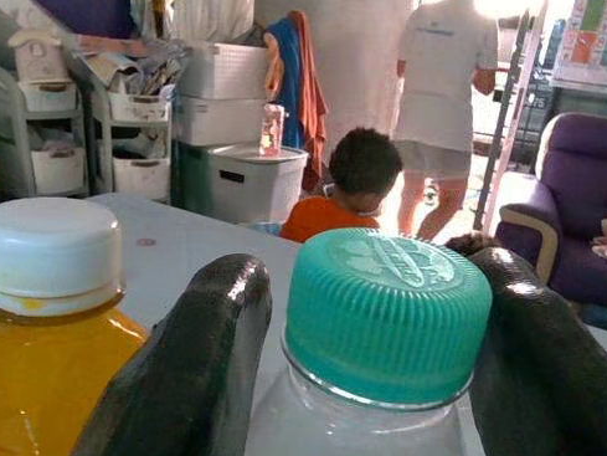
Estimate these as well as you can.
Estimate how far from the lens point (328, 415) is.
Answer: 7.9 centimetres.
How far is point (379, 347) from point (381, 198)?
Answer: 114.4 centimetres.
dist point (170, 250) to point (344, 251)?
Answer: 55.9 centimetres.
What depth does the camera see point (344, 251) at?
Answer: 8.1 centimetres.
How far away from the viewer does point (170, 250) sit?
Answer: 61.4 centimetres.
Which one is closer up, point (381, 198) or point (58, 379)?
Answer: Point (58, 379).
Tell me the distance from the camera to point (472, 326).
Answer: 7.2 centimetres.
Give me the range from the camera to point (379, 347).
Answer: 7.0 centimetres.
